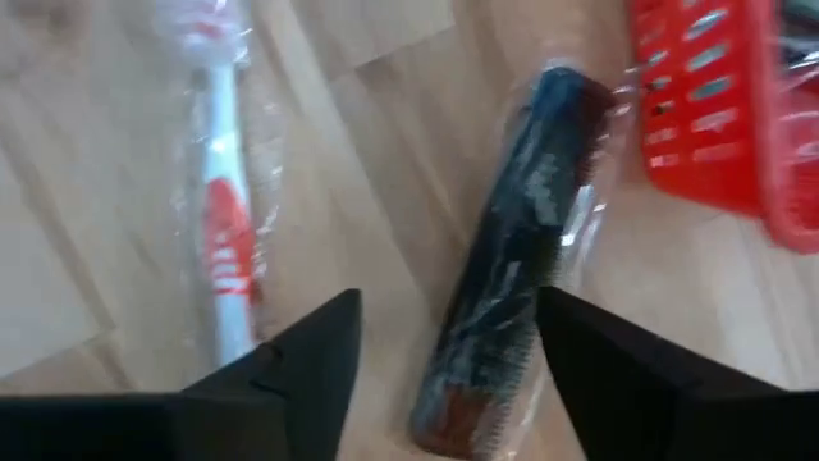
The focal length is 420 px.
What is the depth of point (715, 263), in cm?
13.9
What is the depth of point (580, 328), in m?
0.083
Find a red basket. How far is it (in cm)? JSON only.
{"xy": [730, 126], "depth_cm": 9.1}
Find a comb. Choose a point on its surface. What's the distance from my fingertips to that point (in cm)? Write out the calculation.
Where the fingertips would meet: pixel (458, 302), depth ≈ 10.9 cm
Comb: pixel (479, 363), depth ≈ 12.1 cm
Forward = object depth - fingertip depth = 12.1 - 10.9 = 1.2 cm
Right of the fingertips ≈ 0.7 cm
Down from the fingertips ≈ 2.0 cm
Distance = sqrt(forward^2 + right^2 + down^2) = sqrt(1.2^2 + 0.7^2 + 2.0^2) = 2.4 cm
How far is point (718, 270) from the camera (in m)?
0.140
